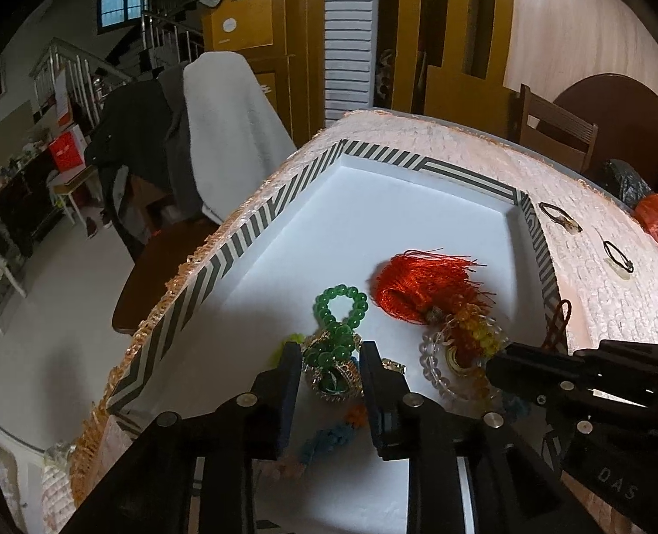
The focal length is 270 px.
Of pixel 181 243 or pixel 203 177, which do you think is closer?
pixel 203 177

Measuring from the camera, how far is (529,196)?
0.23m

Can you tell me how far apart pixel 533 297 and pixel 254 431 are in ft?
0.70

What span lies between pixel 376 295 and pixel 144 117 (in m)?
0.79

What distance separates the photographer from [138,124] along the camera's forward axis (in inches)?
20.98

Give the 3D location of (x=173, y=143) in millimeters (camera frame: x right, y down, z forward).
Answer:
(-434, -350, 601)

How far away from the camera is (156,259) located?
68.9 centimetres

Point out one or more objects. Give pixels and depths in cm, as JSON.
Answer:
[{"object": "striped-rimmed white tray", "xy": [261, 218], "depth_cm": 19.4}]

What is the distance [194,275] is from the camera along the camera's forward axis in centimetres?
14.5

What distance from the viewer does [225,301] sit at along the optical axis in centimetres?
17.4

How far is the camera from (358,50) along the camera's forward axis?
772mm

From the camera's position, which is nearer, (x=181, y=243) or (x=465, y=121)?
(x=181, y=243)

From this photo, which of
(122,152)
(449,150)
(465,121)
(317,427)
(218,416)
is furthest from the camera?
(465,121)

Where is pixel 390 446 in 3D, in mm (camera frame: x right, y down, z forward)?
(17, 50, 62)

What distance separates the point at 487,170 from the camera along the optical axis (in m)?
0.34

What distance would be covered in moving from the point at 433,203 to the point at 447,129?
1.113 ft

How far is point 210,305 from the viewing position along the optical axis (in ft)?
0.53

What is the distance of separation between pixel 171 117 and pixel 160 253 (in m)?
0.41
